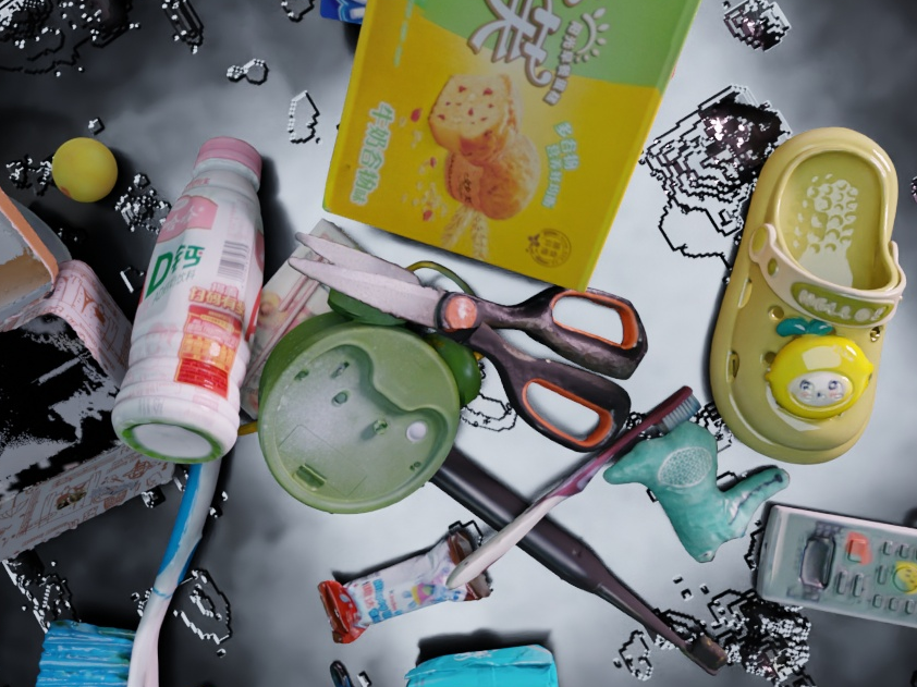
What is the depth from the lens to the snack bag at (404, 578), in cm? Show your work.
Opposite edges: (321, 599), (476, 546)
Actual span across the line of sight ≈ 10.2 cm
Span in pixels = √((476 - 321)² + (599 - 546)²) = 164 px
Focal length ≈ 1000 px
Depth = focal length · actual span / span in pixels = 1000 · 10.2 / 164 = 62.2 cm
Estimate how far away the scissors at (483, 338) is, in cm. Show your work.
Opposite edges: (288, 261), (631, 375)
Actual span across the line of sight ≈ 19.9 cm
Span in pixels = √((631 - 288)² + (375 - 261)²) = 361 px
Depth = focal length · actual span / span in pixels = 1000 · 19.9 / 361 = 55.1 cm
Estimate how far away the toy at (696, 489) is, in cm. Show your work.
Opposite edges: (638, 442), (744, 535)
Actual span across the line of sight ≈ 8.2 cm
Span in pixels = √((744 - 638)² + (535 - 442)²) = 141 px
Depth = focal length · actual span / span in pixels = 1000 · 8.2 / 141 = 58.2 cm
